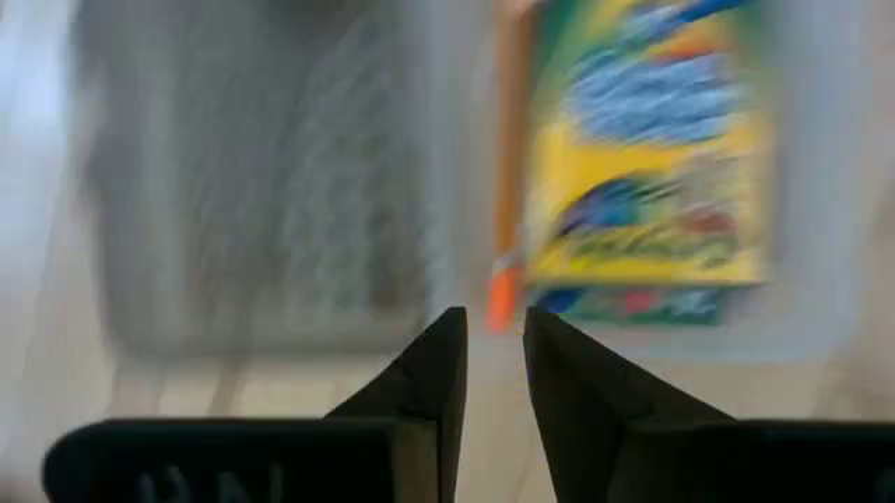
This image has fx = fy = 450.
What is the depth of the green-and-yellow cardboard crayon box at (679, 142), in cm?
17.3
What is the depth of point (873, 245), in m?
0.17
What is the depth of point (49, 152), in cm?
25.2
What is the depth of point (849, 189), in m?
0.17
